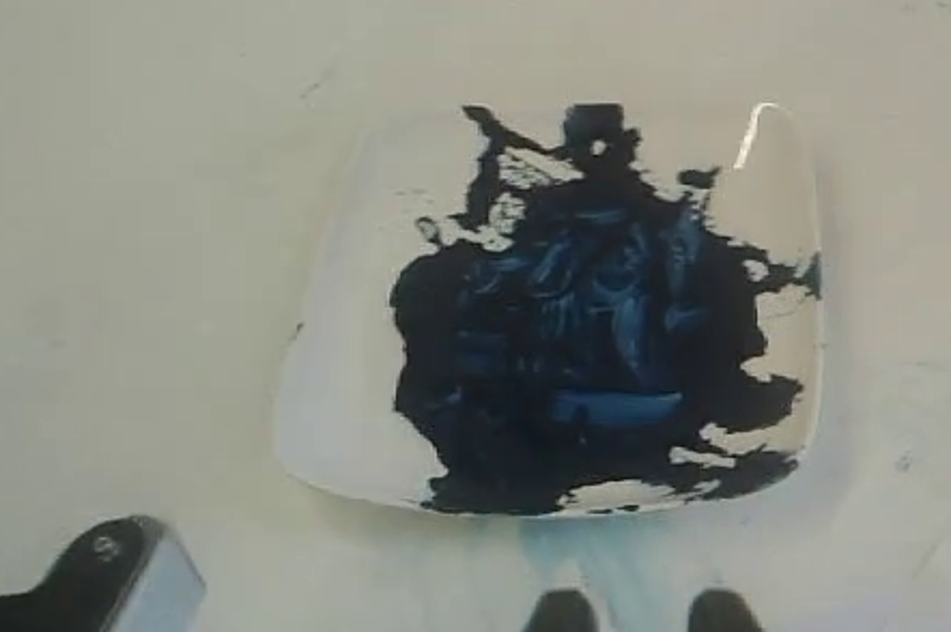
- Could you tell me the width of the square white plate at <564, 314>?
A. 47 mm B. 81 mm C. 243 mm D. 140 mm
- C.
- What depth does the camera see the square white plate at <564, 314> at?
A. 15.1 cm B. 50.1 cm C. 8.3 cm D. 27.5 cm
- B.
